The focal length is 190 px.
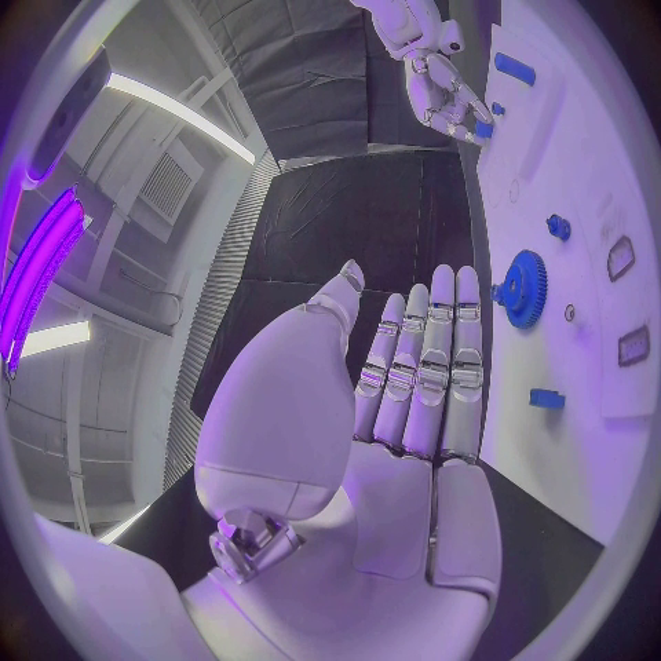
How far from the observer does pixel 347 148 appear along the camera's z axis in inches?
38.64

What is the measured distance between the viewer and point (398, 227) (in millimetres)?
756

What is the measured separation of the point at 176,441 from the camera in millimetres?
977

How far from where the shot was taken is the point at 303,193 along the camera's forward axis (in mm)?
1051

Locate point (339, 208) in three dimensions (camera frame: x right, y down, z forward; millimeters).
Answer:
(28, -534, 913)

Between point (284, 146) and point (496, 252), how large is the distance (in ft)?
4.709

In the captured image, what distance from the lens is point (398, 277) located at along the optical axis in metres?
0.717

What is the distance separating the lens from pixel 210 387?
904 mm

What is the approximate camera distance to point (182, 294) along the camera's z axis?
1.259 m

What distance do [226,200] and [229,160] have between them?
25.45 inches

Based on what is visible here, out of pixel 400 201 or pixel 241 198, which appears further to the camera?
pixel 241 198

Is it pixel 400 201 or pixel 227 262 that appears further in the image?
pixel 227 262

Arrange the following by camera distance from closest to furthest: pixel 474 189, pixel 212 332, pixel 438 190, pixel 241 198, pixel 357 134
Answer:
pixel 474 189, pixel 438 190, pixel 357 134, pixel 212 332, pixel 241 198

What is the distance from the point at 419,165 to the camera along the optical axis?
0.778m

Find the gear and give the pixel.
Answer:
(522,289)

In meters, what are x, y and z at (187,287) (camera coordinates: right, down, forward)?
(-1.235, -0.312, 1.271)

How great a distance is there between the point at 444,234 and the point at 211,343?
132.1 centimetres

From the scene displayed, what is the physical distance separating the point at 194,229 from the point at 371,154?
162.6 centimetres
